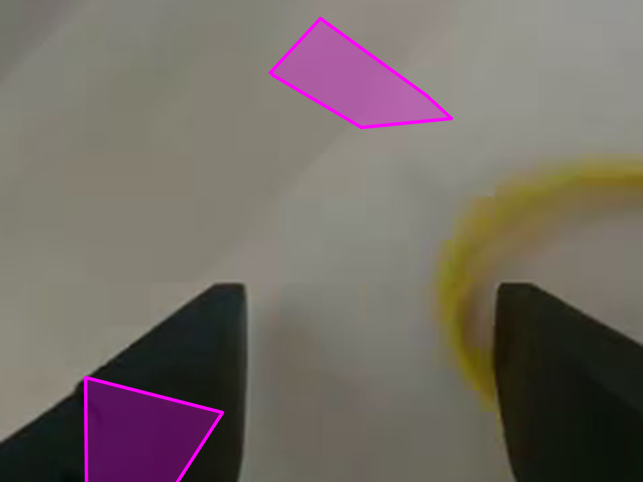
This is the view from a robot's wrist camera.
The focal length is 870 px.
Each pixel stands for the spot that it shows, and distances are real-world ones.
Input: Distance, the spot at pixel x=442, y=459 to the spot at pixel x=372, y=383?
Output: 1.3 cm
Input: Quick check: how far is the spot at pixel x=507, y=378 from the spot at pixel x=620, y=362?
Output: 1.9 cm
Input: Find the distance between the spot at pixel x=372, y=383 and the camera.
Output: 11.7 cm
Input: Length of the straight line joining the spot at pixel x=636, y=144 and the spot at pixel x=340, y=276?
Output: 4.3 cm
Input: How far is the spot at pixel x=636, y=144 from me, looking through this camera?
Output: 11.5 cm
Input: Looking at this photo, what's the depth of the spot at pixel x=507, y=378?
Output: 10.3 cm
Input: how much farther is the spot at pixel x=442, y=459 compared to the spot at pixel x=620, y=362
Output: 2.9 cm
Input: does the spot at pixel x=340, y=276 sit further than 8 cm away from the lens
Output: yep
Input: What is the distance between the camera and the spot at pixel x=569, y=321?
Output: 9.6 cm
